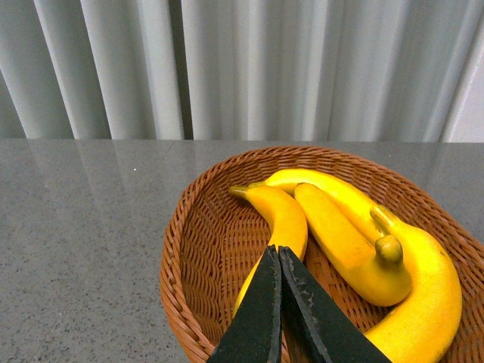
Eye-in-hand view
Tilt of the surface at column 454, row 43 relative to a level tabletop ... 88°
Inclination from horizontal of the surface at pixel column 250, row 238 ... 2°
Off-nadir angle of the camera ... 61°
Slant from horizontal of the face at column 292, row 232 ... 8°
